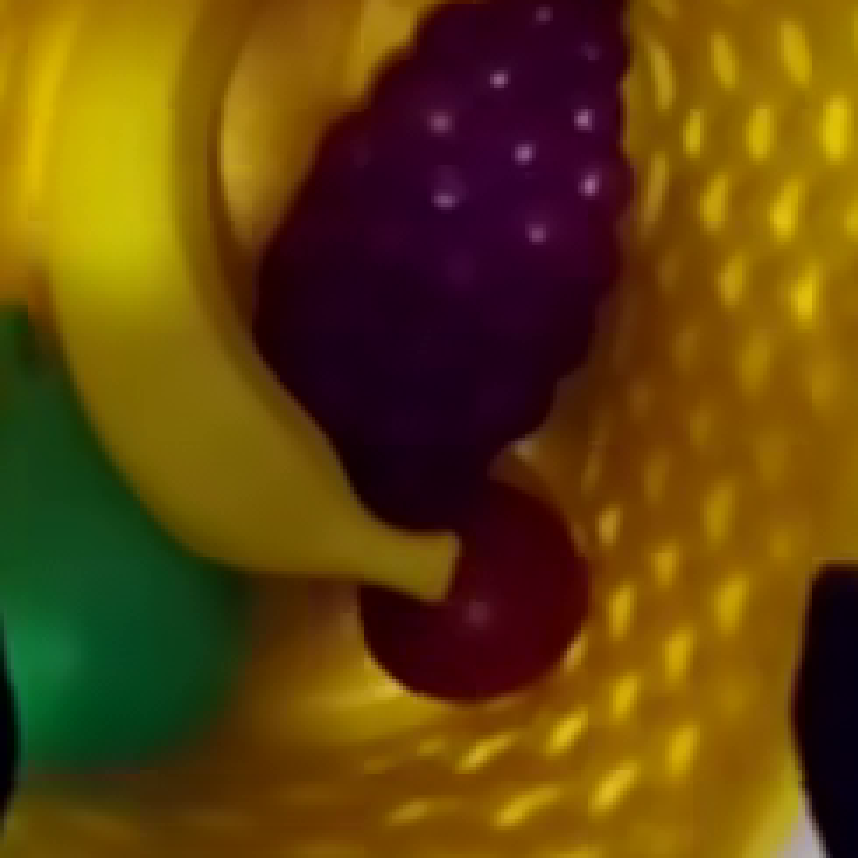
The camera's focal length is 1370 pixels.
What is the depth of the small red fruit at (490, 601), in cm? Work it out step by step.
True size ≈ 4.3 cm
Edges: (400, 678), (569, 536)
Size in the image = √((569 - 400)² + (678 - 536)²) = 221 px
Depth = focal length · true size / size in the image = 1370 · 4.3 / 221 = 26.7 cm
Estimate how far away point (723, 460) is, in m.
0.249
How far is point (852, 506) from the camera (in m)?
0.210
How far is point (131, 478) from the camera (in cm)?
23.6
